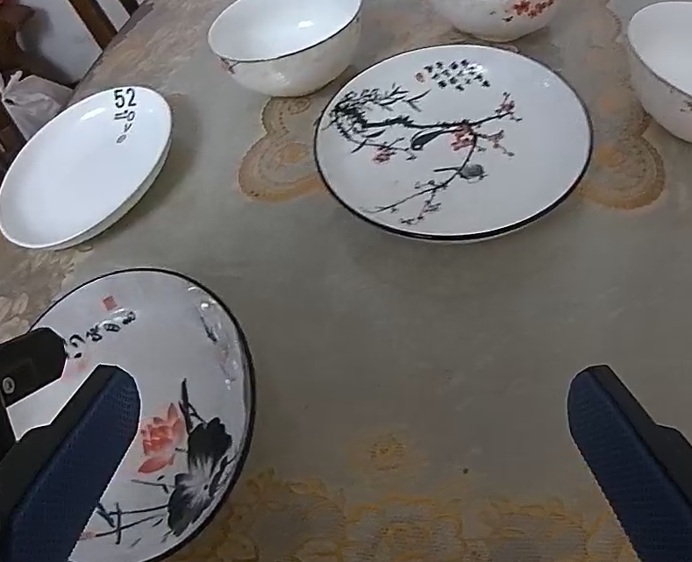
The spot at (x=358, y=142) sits 362 millimeters from the camera.
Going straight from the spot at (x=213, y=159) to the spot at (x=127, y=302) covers 139 millimeters.
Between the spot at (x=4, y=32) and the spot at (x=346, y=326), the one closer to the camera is the spot at (x=346, y=326).
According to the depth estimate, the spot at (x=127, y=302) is 321 millimeters from the camera.
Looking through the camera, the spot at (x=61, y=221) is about 395 millimeters away.
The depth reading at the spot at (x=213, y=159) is 402 millimeters.
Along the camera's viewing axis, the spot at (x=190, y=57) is 493 millimeters out.
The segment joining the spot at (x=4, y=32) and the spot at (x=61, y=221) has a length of 1514 millimeters.
